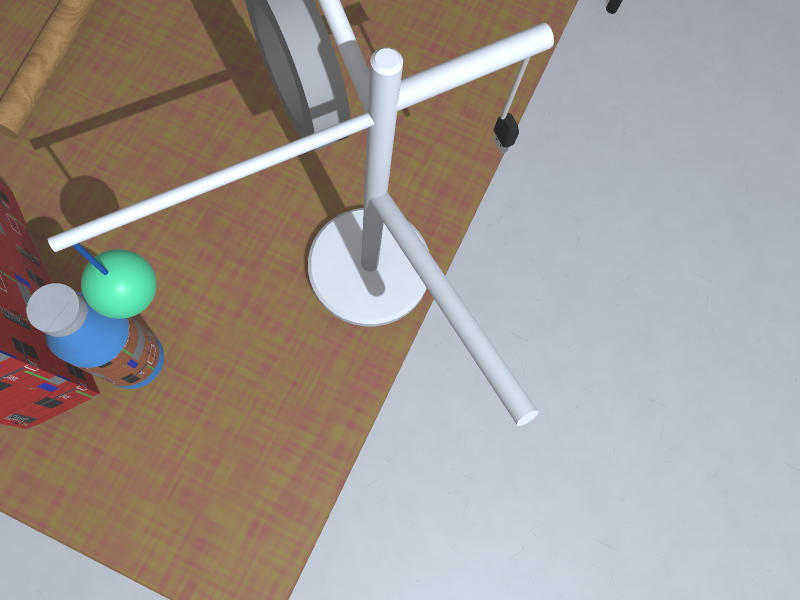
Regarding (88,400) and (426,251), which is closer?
(426,251)

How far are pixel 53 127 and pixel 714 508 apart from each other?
1.32 metres

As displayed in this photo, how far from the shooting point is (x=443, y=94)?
25.07 inches

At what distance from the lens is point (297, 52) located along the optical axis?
1.226 ft

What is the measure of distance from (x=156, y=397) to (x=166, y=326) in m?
0.06

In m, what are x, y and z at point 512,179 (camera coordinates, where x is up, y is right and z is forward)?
(0.272, 0.254, 1.517)

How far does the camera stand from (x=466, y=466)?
1331 mm

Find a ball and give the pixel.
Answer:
[119, 284]

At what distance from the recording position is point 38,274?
0.53 metres

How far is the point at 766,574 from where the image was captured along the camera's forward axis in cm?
131.4

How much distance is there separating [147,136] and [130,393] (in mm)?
231

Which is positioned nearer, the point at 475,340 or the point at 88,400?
the point at 475,340

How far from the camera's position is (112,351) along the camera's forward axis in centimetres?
44.5

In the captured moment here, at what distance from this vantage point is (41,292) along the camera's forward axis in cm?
40.1

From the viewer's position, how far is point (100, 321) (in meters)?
0.43

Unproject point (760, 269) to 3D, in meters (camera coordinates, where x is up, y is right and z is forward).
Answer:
(0.068, 0.803, 1.498)

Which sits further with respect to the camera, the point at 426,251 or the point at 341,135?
the point at 426,251
